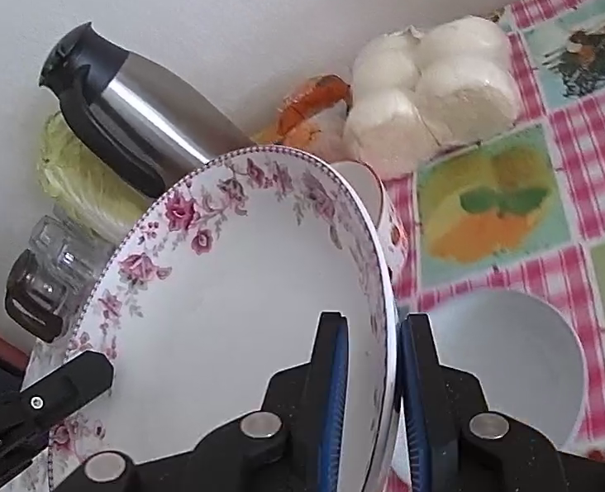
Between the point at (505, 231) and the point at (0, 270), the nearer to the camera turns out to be the point at (505, 231).
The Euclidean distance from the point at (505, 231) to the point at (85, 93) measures 38 centimeters.
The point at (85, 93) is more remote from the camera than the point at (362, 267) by 29 centimeters.
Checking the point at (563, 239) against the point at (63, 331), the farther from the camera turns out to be the point at (63, 331).
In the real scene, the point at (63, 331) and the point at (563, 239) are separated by 71 centimeters, point to point.
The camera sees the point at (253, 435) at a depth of 8 centimeters.
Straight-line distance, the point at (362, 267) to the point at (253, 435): 7 centimeters.
